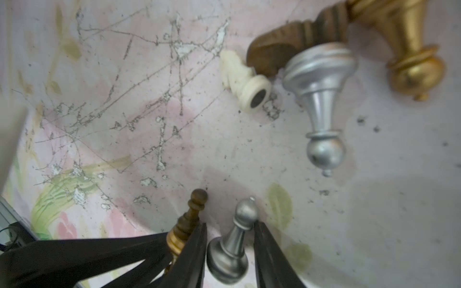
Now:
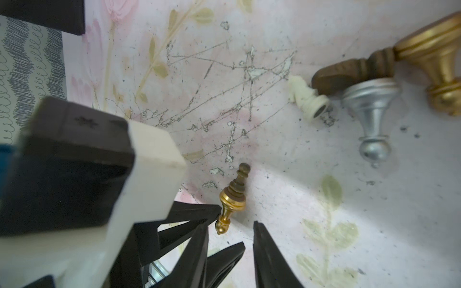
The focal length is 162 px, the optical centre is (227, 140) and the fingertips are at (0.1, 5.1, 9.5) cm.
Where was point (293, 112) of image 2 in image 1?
[231, 102]
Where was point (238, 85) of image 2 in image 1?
[165, 67]
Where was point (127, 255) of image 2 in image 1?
out of view
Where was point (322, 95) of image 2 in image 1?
[260, 75]
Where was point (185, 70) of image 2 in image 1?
[100, 48]
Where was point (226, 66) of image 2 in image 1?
[148, 41]
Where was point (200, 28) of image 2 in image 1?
out of view
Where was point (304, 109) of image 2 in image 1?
[238, 95]
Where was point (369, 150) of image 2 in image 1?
[318, 152]
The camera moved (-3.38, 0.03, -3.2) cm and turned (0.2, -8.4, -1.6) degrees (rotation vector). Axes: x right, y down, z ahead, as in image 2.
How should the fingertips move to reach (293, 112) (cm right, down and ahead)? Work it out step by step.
Same point in image 1: (231, 102)
Lens distortion: small
Corrected for the turn = (231, 102) rotated by (-0.2, 8.4, 1.6) degrees = (256, 102)
Shift in x = 256 − 293 = -37 px
Pixels from centre = 256 − 227 = 29 px
Depth = (focal length × move right − pixels from centre × move ahead) / shift = (162 × (-3.38) − 29 × (-3.2)) / (-37) = (-547.56 − (-92.8)) / (-37) = -454.76 / (-37) = 12.3 cm
Right of the camera = (x − centre x) × depth / focal length = (293 − 227) × 12.3 / 162 = 5.0 cm
Down from the camera = (y − centre y) × depth / focal length = (112 − 140) × 12.3 / 162 = -2.1 cm
Offset = (right, down, depth) − fingertips = (5.0, -2.1, 12.3) − (0.1, 5.1, 9.5) = (4.9, -7.2, 2.8) cm
If I closed now, would that point be between the fingertips? no
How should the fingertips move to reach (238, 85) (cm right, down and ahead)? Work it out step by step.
Same point in image 1: (165, 67)
Lens distortion: small
Corrected for the turn = (165, 67) rotated by (-0.2, 8.4, 1.6) degrees = (193, 69)
Shift in x = 193 − 238 = -45 px
Pixels from centre = 193 − 227 = -34 px
Depth = (focal length × move right − pixels from centre × move ahead) / shift = (162 × (-3.38) − (-34) × (-3.2)) / (-45) = (-547.56 − 108.8) / (-45) = -656.36 / (-45) = 14.6 cm
Right of the camera ≈ 1.0 cm
Down from the camera ≈ -4.7 cm
Offset = (right, down, depth) − fingertips = (1.0, -4.7, 14.6) − (0.1, 5.1, 9.5) = (0.9, -9.8, 5.1) cm
If I closed now, would that point be between the fingertips? no
